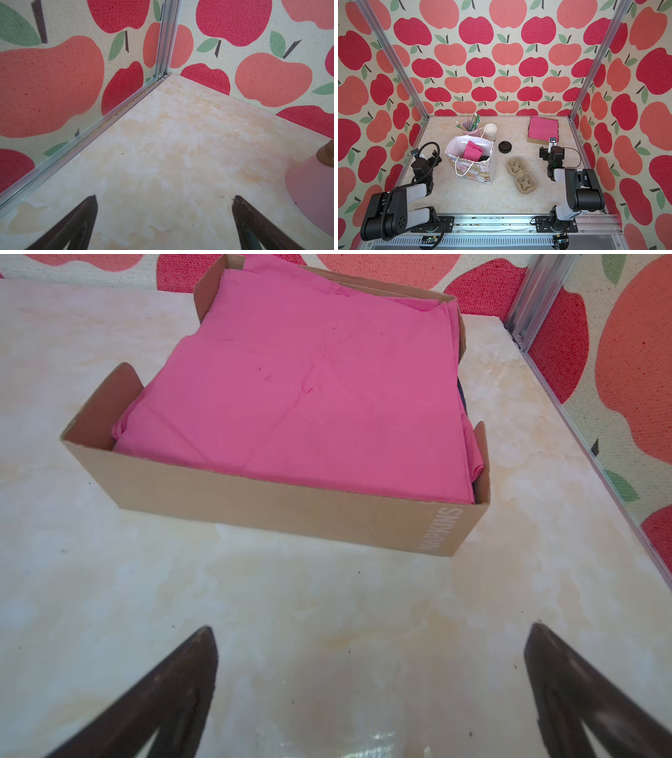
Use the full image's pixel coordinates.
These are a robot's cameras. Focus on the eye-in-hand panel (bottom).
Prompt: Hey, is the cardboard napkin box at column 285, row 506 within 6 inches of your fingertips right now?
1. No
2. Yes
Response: 2. Yes

